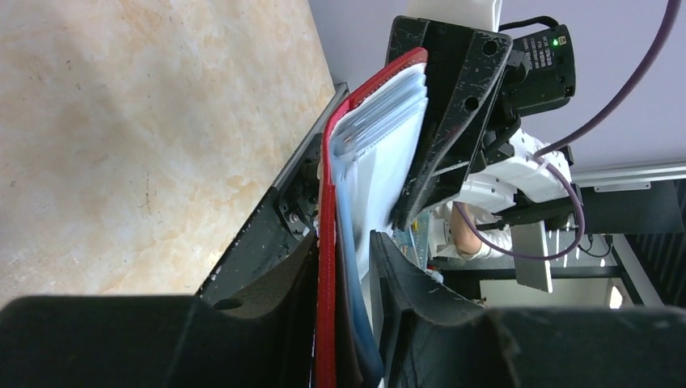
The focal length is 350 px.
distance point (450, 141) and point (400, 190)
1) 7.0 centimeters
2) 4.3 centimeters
2)
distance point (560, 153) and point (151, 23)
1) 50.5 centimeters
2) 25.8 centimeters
1)
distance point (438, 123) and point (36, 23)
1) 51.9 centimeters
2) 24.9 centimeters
2)
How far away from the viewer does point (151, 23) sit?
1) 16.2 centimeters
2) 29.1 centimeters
2)
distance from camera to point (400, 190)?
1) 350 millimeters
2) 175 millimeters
2)
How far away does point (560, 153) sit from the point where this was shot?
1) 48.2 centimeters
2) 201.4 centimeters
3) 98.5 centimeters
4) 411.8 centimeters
1)
